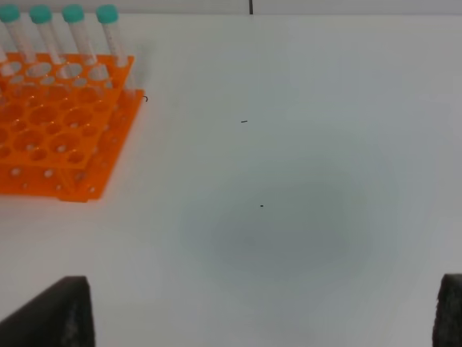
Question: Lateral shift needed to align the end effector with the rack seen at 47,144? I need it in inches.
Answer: Left: 7.0 in

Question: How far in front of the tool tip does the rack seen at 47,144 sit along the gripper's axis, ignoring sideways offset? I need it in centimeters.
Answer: About 33.9 cm

